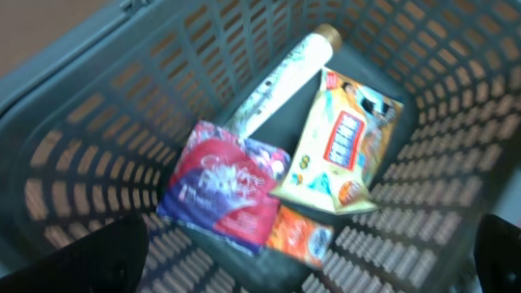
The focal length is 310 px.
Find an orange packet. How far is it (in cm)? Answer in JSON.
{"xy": [301, 236], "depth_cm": 38.5}
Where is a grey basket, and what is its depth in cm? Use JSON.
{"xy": [471, 27], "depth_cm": 34.2}
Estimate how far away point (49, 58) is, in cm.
19.2
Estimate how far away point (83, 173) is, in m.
0.257
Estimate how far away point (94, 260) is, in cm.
7.0
